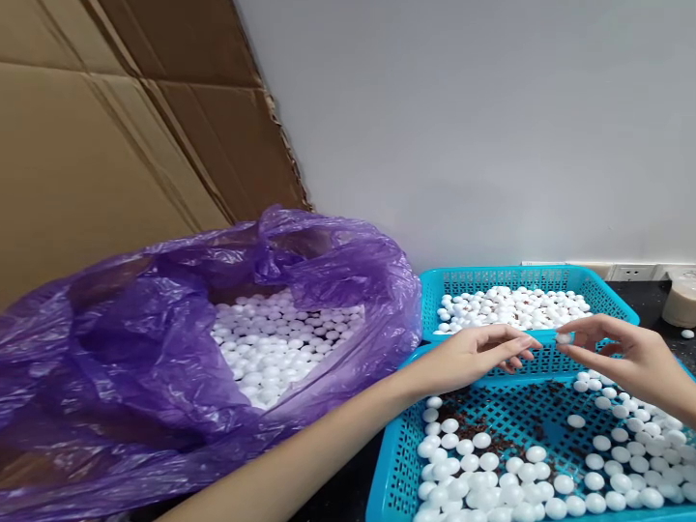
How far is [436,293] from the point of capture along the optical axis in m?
0.481

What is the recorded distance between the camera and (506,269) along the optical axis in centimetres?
46.4

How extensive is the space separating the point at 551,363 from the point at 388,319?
0.199 meters

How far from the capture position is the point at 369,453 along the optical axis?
0.235 metres

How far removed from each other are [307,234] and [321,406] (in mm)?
326

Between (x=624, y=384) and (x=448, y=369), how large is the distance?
142 mm

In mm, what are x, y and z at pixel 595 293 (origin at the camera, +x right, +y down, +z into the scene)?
(345, 56, 364)

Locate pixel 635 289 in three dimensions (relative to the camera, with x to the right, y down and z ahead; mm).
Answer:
(494, 58, 415)

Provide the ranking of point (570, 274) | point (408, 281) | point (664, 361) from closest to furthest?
point (664, 361)
point (408, 281)
point (570, 274)

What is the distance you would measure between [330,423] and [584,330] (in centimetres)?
21.8

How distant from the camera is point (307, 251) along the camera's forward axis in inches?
20.42

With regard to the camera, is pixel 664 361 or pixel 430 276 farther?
pixel 430 276

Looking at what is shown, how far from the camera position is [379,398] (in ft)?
0.739

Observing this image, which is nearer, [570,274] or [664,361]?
[664,361]

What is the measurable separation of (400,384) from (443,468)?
0.327ft

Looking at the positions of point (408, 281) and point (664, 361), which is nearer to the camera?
point (664, 361)

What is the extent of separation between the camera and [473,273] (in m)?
0.478

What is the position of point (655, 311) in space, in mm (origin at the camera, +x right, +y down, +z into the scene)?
(456, 98, 339)

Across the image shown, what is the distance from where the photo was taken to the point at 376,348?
10.82 inches

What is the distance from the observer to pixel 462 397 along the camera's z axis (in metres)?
0.296

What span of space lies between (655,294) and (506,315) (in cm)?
32.3

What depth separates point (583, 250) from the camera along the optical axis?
451mm

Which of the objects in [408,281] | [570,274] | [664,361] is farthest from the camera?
[570,274]
